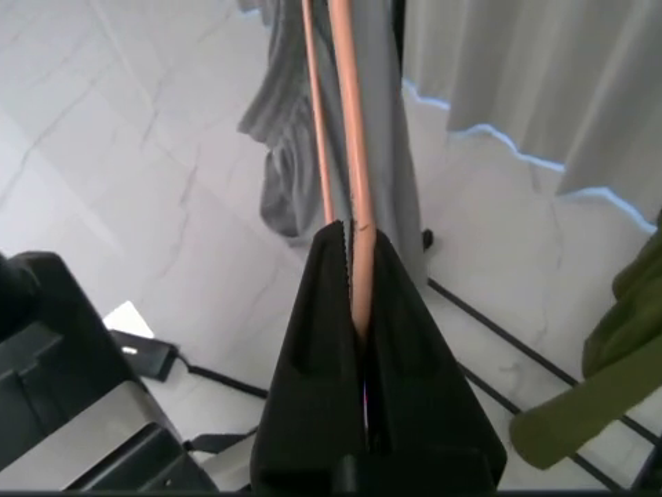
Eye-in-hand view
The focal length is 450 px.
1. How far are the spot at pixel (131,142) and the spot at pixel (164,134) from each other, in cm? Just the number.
13.4
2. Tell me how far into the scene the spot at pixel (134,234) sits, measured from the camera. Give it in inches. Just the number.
57.7
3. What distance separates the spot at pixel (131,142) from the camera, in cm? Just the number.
171.6
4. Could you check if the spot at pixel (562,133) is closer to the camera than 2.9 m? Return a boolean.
True
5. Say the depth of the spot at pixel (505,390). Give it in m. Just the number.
1.096
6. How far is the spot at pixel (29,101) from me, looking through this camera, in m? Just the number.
1.920
